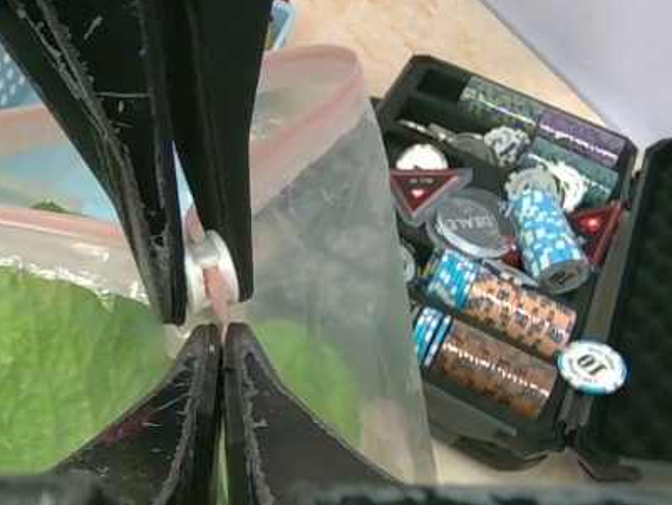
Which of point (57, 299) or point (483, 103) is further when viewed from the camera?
point (483, 103)

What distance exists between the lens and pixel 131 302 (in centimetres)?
17.0

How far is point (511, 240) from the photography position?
0.531m

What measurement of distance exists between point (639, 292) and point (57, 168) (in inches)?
17.59

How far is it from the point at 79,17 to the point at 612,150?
0.584 metres

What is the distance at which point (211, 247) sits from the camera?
5.45 inches

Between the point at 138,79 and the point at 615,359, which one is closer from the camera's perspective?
the point at 138,79

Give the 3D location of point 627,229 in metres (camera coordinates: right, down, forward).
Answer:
(0.217, -0.018, 0.578)

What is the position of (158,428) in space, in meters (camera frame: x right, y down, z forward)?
(-0.023, 0.022, 0.090)

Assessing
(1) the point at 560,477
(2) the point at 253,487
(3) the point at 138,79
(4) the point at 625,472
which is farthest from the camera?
(1) the point at 560,477

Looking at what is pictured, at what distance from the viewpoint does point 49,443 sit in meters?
0.186

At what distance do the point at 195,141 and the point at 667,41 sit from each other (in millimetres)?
704

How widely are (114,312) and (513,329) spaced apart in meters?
0.357

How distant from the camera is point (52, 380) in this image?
0.179m

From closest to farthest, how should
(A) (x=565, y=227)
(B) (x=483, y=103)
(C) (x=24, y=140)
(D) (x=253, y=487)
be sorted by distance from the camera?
(D) (x=253, y=487)
(C) (x=24, y=140)
(A) (x=565, y=227)
(B) (x=483, y=103)

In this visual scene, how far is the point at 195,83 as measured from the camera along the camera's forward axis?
119 mm

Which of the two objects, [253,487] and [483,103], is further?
[483,103]

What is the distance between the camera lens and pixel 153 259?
0.437 feet

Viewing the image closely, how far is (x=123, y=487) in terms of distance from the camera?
70mm

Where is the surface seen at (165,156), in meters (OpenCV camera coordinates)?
(-0.030, -0.016, 0.122)

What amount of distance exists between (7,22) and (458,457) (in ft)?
1.349

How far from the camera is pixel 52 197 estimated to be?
0.690 feet

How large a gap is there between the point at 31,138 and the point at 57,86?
74 mm
